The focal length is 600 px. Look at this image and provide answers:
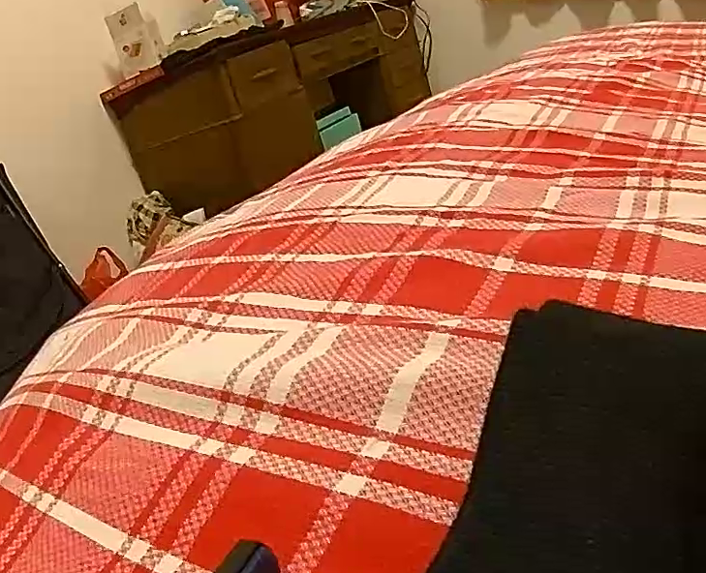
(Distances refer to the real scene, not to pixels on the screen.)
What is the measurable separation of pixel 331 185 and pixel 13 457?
0.778ft

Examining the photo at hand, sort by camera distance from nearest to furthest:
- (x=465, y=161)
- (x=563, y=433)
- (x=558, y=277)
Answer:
1. (x=563, y=433)
2. (x=558, y=277)
3. (x=465, y=161)

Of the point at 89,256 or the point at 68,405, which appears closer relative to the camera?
the point at 68,405

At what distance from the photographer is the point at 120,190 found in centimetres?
184.4

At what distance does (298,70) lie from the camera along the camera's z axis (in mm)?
1779

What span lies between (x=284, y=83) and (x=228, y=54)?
21.4 centimetres

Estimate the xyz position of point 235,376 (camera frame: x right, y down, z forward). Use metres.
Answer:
(-0.038, 0.028, 0.189)

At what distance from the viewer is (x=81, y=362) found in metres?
0.25

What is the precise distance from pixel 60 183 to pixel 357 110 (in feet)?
3.60

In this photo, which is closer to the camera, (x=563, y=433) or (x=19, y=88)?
(x=563, y=433)

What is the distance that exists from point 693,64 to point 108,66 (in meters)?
1.78

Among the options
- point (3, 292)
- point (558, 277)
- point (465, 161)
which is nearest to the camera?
point (558, 277)

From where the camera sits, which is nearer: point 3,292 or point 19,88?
point 3,292

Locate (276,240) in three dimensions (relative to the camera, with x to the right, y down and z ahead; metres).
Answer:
(-0.039, -0.024, 0.304)

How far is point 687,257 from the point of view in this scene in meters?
0.20

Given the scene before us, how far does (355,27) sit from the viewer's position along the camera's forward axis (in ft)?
6.51

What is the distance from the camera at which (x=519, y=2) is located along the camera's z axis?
2055mm

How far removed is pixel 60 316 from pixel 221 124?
661 mm

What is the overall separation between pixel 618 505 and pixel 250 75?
1.67 meters

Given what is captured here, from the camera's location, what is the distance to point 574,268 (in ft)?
0.68

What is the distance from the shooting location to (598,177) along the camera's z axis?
0.29m

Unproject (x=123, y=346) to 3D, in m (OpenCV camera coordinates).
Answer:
(-0.100, 0.022, 0.244)

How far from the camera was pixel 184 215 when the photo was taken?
5.934 ft
